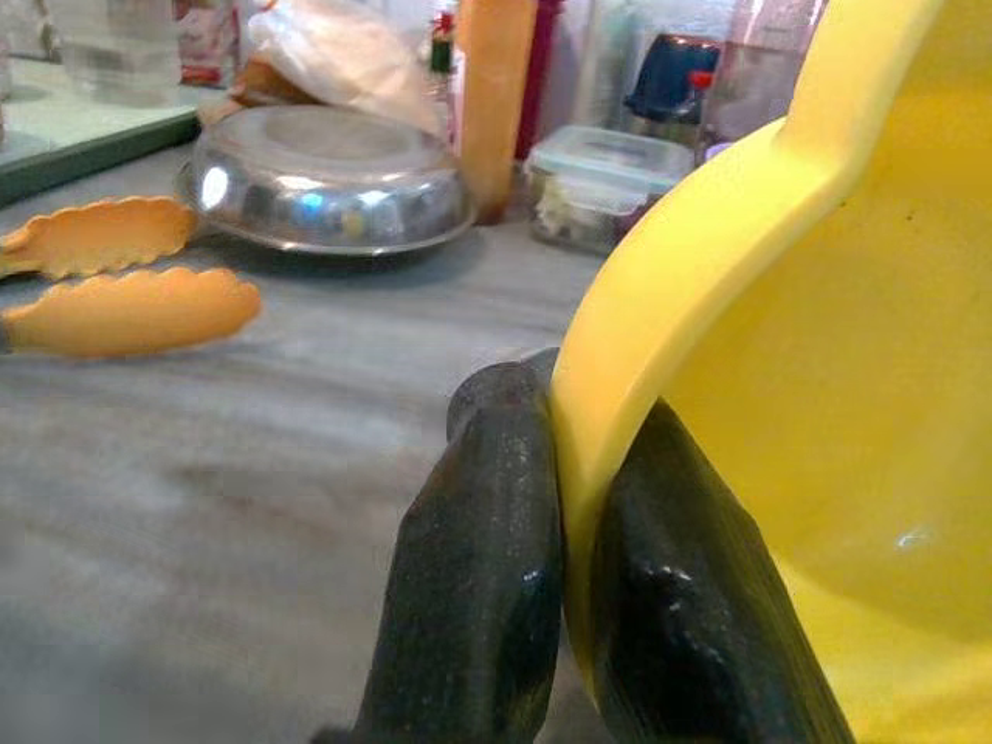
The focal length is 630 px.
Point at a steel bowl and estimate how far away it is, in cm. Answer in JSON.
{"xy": [312, 179], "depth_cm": 31.4}
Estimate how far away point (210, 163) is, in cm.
32.3
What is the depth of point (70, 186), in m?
0.394
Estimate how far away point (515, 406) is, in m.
0.073
